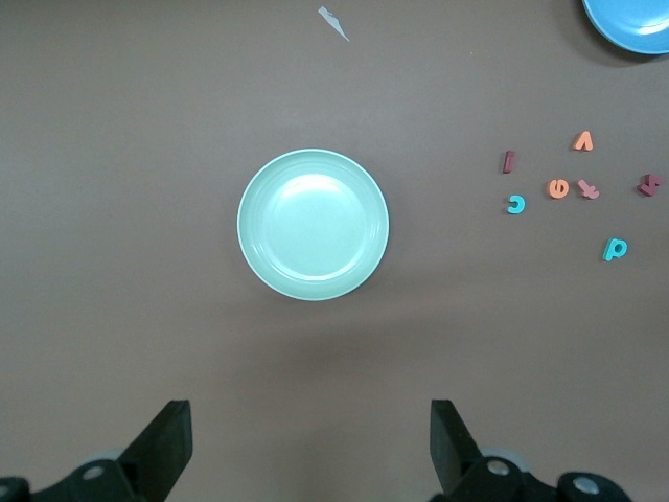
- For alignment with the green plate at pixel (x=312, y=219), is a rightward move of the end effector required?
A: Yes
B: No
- B
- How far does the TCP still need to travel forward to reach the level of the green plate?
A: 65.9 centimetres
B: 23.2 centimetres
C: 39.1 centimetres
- C
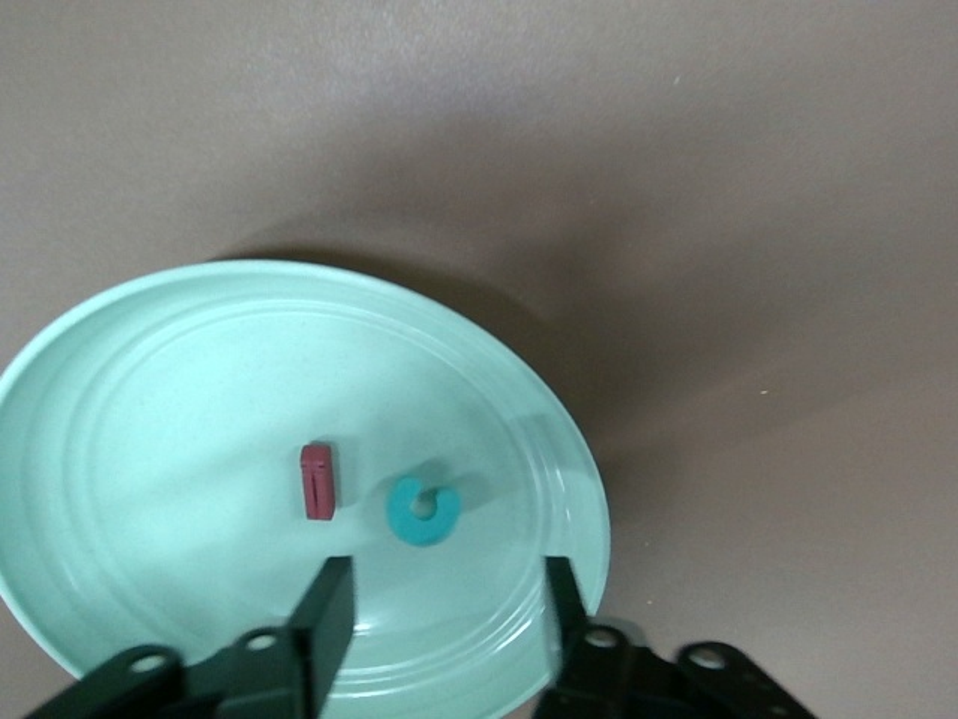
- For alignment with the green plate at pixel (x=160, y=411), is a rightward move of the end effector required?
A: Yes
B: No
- B
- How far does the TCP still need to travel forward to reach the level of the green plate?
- 2.5 centimetres
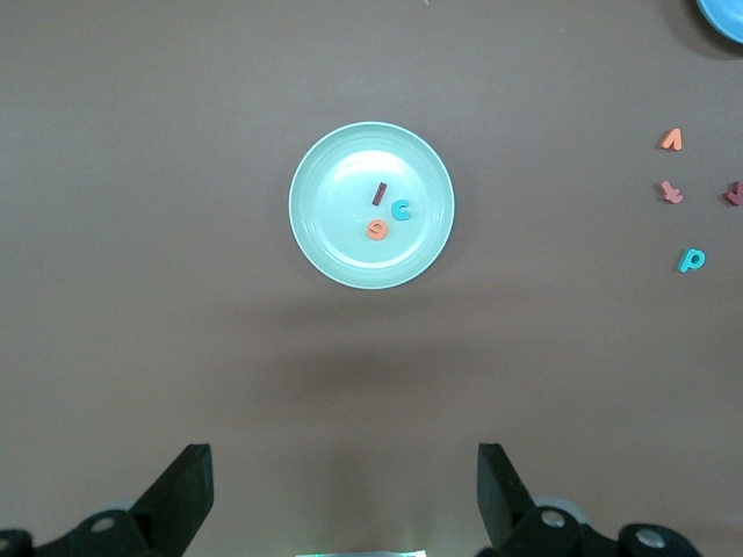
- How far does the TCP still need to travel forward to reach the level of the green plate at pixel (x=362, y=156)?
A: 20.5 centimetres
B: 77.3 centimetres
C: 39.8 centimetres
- C
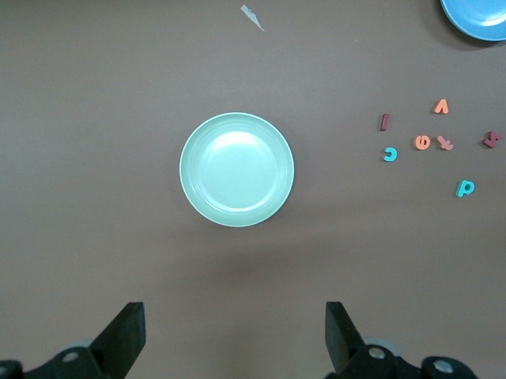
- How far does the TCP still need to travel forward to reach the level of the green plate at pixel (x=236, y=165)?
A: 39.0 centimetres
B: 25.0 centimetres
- A
